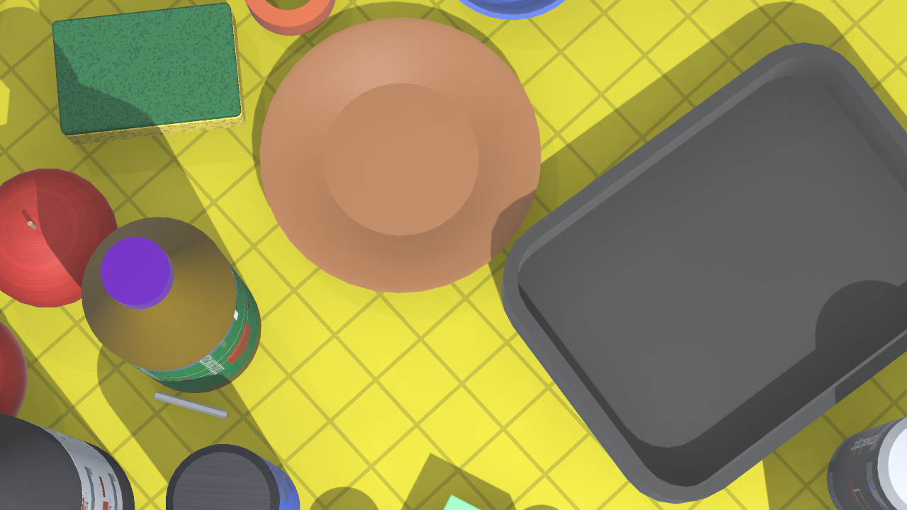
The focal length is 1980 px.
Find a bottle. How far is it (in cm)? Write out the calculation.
Pixel: (171, 305)
Opposite edges: (132, 366), (214, 244)
Apparent size = √((214 − 132)² + (366 − 244)²) = 147 px
Physical size ≈ 6.8 cm
Depth = focal length × physical size / apparent size = 1980 × 6.8 / 147 = 91.6 cm
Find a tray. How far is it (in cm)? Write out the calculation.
Pixel: (725, 275)
Opposite edges: (645, 143), (838, 402)
Apparent size = √((838 − 645)² + (402 − 143)²) = 323 px
Physical size ≈ 16.6 cm
Depth = focal length × physical size / apparent size = 1980 × 16.6 / 323 = 101.8 cm
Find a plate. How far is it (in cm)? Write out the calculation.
Pixel: (400, 155)
Opposite edges: (275, 92), (524, 217)
Apparent size = √((524 − 275)² + (217 − 92)²) = 279 px
Physical size ≈ 15.0 cm
Depth = focal length × physical size / apparent size = 1980 × 15.0 / 279 = 106.5 cm
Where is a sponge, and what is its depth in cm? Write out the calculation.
Pixel: (148, 74)
Opposite edges: (57, 83), (239, 63)
Apparent size = √((239 − 57)² + (83 − 63)²) = 183 px
Physical size ≈ 9.7 cm
Depth = focal length × physical size / apparent size = 1980 × 9.7 / 183 = 105.0 cm
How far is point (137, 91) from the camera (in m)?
1.05
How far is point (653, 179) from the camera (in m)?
1.07
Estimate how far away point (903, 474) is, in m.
0.91
